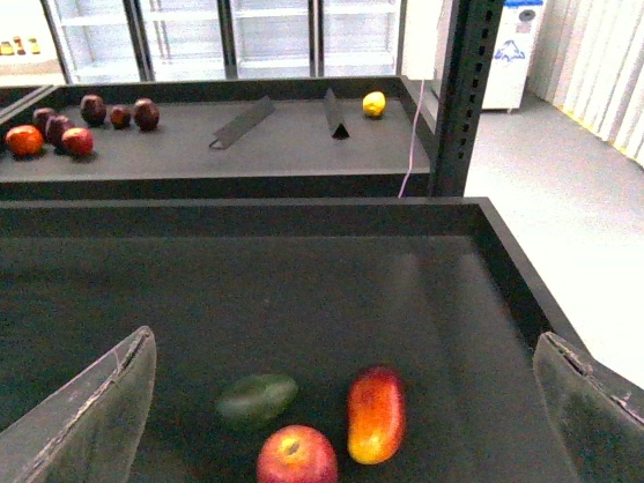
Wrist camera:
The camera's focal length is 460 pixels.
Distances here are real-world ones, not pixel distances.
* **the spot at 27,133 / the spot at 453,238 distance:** 113.2 cm
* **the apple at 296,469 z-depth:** 43.1 cm
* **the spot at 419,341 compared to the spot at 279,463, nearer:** The spot at 279,463
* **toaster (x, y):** No toaster in this image
